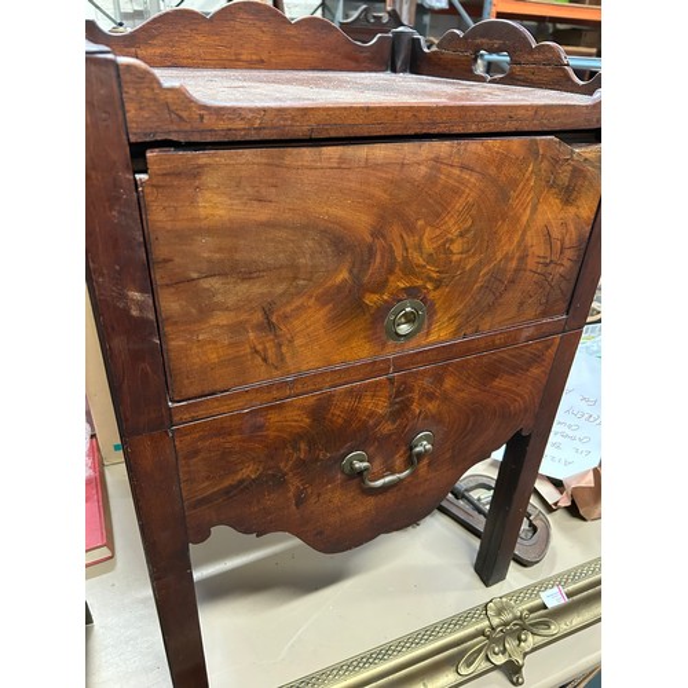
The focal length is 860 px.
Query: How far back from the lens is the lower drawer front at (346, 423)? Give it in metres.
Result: 0.960 m or so.
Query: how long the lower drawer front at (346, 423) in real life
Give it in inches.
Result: 16.9 in end to end.
